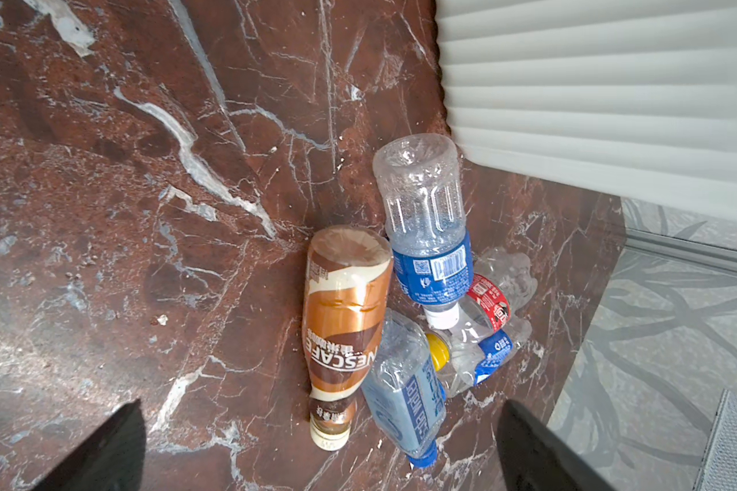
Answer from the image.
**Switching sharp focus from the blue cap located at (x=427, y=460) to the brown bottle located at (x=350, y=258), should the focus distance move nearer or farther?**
nearer

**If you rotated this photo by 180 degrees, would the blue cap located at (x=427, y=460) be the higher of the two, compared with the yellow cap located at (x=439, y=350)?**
yes

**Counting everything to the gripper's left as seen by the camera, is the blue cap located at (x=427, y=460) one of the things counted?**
no

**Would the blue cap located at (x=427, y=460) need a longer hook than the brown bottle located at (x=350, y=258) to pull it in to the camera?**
yes

